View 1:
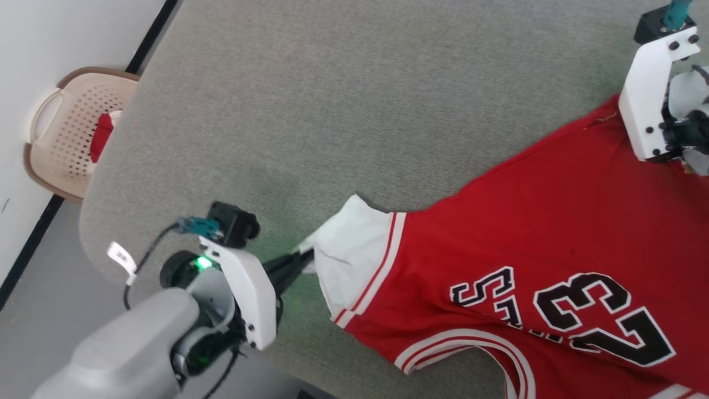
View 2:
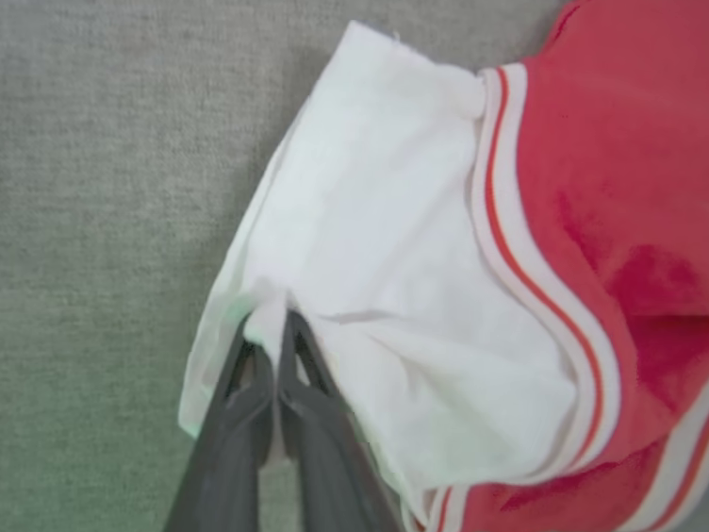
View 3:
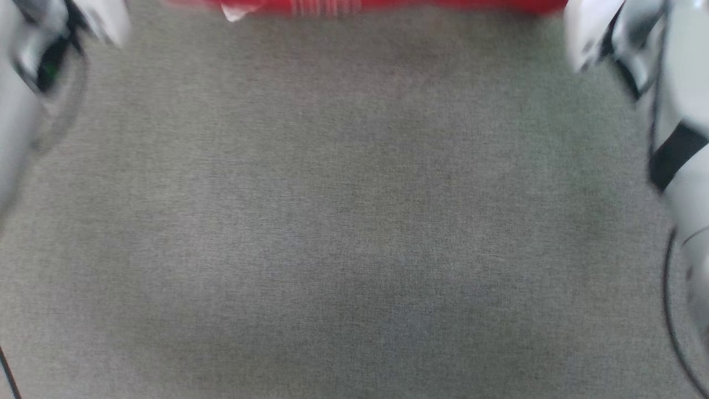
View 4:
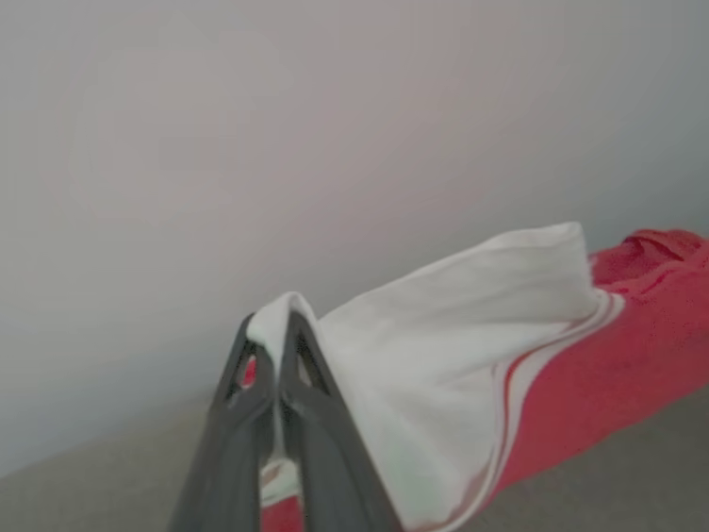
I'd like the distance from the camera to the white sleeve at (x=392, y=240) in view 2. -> 149 mm
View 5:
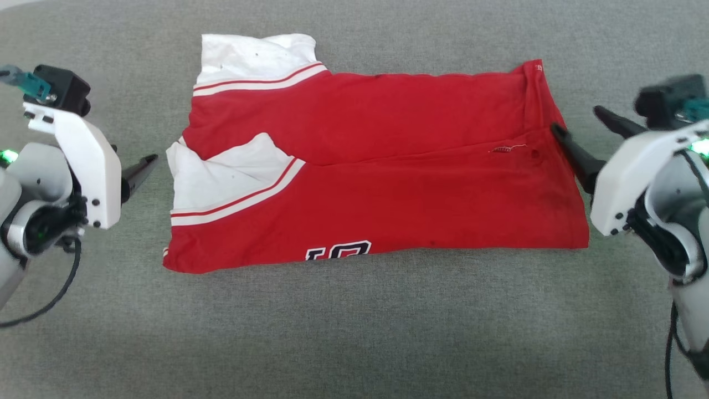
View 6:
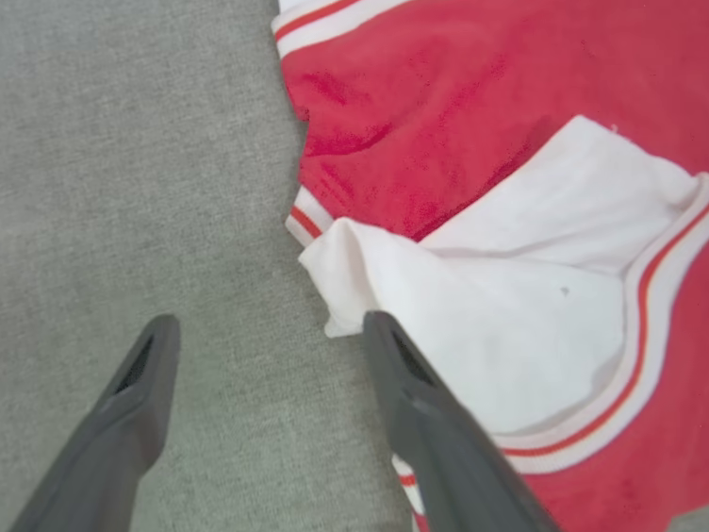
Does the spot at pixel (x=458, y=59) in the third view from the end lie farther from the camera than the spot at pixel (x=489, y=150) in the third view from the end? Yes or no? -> no
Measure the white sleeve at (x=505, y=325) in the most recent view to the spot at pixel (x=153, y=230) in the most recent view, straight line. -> 142 mm
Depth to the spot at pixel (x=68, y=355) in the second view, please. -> 112 mm
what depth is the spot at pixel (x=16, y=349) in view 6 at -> 169 mm
